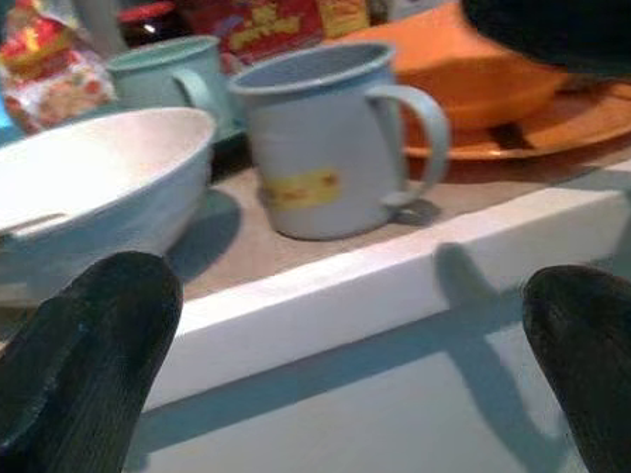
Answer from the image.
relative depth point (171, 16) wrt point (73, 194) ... 227 millimeters
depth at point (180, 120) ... 313 millimeters
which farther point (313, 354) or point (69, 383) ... Point (313, 354)
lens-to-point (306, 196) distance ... 274 millimeters
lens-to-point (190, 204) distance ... 254 millimeters
